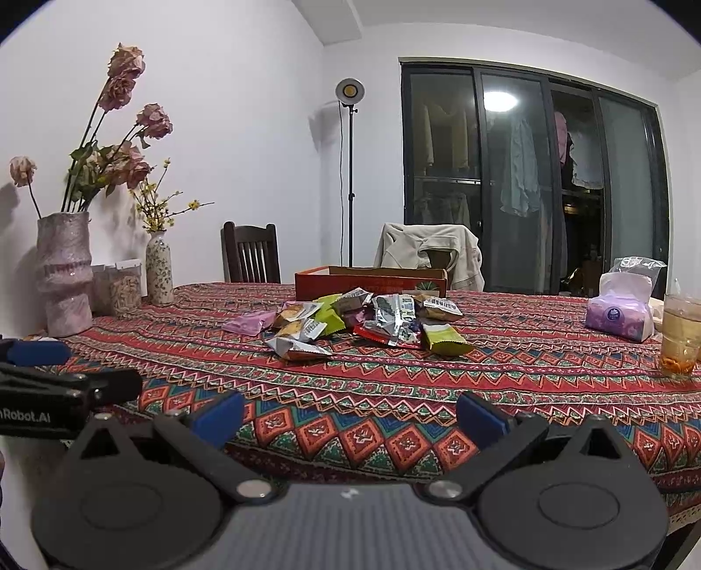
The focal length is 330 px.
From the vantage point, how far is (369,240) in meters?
2.278

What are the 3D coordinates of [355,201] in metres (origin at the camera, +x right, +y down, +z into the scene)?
(0.028, -0.825, 2.229)

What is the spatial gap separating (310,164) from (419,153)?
81.4 cm

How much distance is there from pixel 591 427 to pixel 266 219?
1.622 meters

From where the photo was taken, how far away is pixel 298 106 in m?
1.711

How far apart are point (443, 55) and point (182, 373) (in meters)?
2.667

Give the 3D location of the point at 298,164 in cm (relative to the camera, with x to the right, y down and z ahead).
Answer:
(-32.7, -93.2, 182.2)

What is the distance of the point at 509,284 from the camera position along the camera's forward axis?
2.217 metres

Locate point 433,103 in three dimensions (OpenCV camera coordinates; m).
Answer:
(0.620, -1.623, 2.038)

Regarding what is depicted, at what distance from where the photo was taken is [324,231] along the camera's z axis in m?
2.325

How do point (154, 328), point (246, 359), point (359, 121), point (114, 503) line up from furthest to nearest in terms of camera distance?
point (359, 121), point (154, 328), point (246, 359), point (114, 503)

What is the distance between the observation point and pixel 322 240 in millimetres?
2344

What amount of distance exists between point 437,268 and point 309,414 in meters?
1.425

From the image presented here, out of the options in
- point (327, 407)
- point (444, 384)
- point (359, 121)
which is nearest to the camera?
point (327, 407)

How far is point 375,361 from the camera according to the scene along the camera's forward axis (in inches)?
15.52

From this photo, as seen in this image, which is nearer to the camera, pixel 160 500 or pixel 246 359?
pixel 160 500

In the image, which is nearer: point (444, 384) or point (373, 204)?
point (444, 384)

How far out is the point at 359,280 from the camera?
679 mm

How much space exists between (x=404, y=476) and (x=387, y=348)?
24.0cm

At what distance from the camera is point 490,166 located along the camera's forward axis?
2.059 m

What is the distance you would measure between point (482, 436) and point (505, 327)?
0.494 meters

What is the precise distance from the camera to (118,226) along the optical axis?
696 mm
